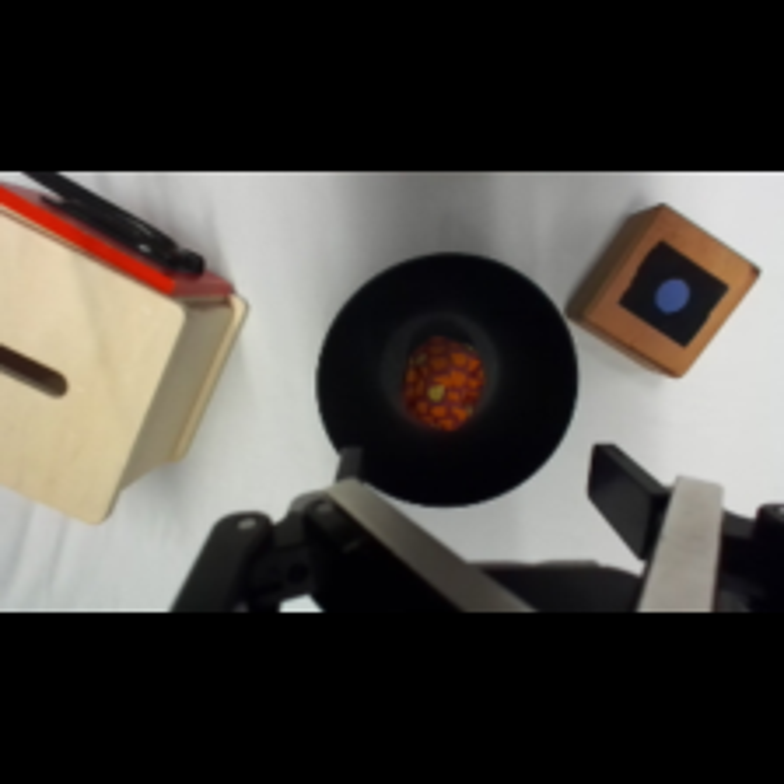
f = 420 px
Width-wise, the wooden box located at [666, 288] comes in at 91 mm.
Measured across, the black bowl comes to 173 mm.
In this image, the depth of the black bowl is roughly 316 mm.
